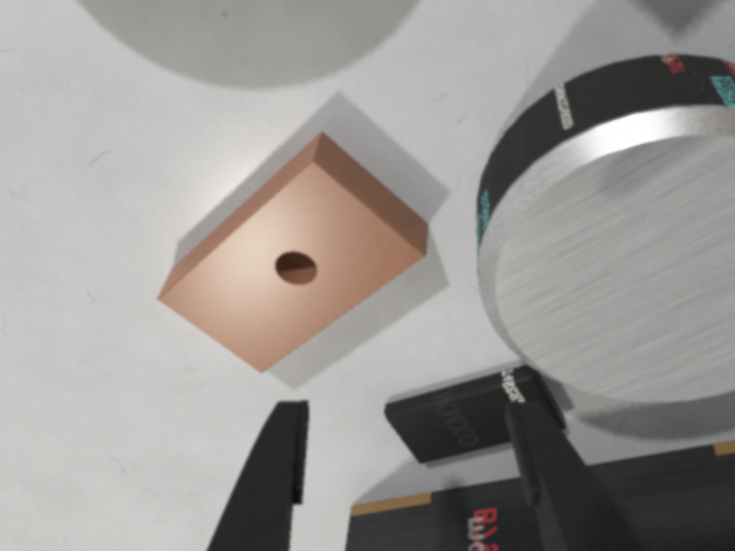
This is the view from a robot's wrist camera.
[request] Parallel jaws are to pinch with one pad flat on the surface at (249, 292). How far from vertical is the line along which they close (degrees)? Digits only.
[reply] 0
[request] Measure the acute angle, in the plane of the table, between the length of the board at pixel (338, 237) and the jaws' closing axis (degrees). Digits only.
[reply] 47
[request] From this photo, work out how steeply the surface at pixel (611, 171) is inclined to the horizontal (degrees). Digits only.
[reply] 0
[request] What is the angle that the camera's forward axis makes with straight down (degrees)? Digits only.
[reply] 40
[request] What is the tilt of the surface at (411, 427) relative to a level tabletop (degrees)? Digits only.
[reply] 0
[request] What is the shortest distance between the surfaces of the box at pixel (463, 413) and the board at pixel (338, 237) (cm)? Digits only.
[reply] 4
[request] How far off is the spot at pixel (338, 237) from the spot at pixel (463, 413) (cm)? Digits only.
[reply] 8
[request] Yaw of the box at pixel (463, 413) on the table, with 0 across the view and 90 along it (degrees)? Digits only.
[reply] 29
